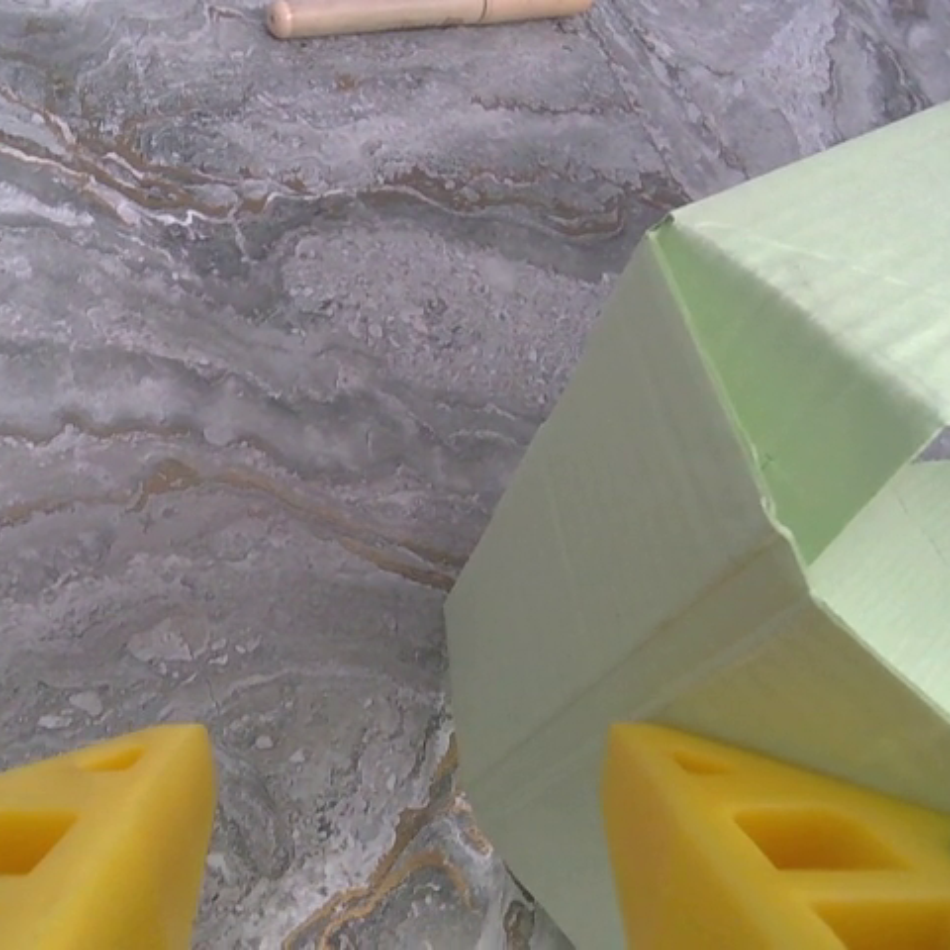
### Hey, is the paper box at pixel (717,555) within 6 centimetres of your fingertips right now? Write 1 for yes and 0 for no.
1

